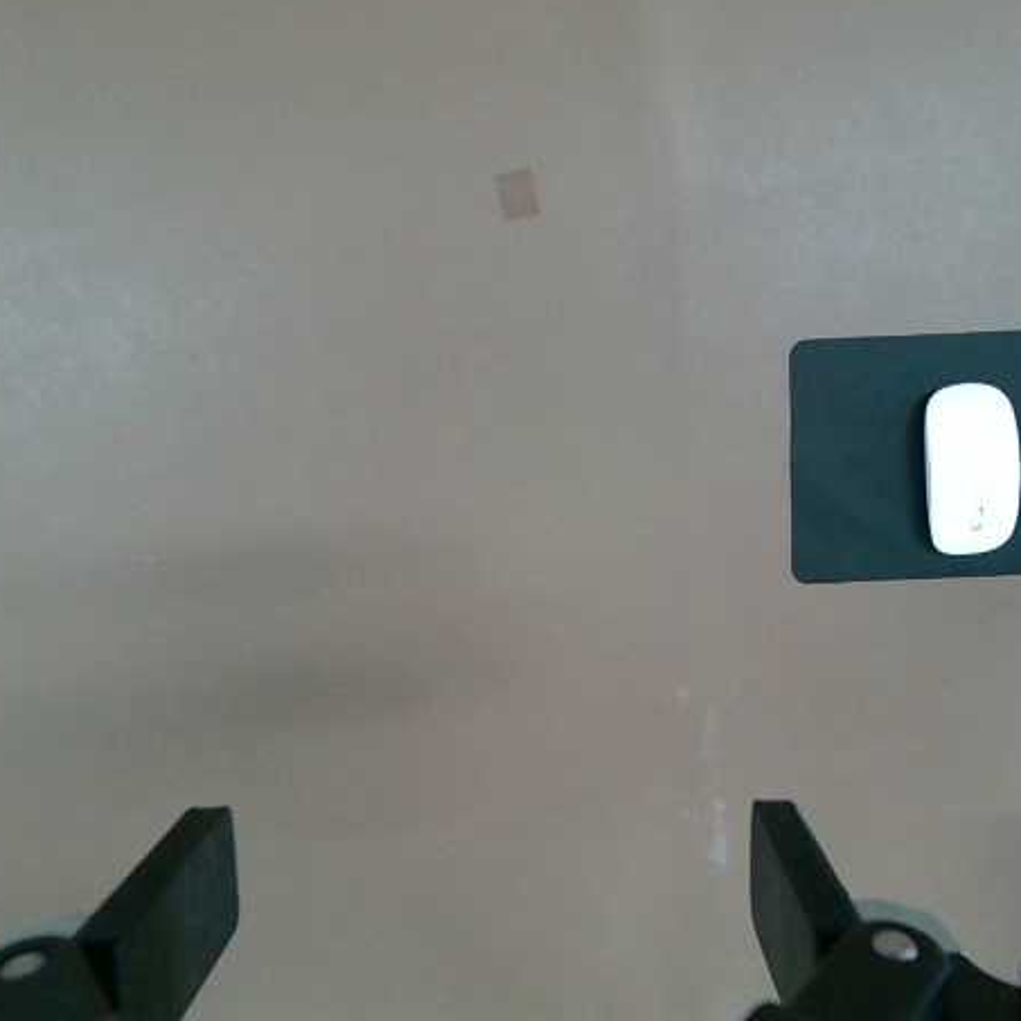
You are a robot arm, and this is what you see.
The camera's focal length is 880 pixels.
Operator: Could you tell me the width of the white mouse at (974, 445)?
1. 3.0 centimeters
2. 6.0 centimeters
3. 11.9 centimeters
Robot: 2
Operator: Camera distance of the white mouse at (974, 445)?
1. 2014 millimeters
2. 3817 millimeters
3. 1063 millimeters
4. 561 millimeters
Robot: 4
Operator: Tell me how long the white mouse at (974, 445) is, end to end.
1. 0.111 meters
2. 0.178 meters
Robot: 1
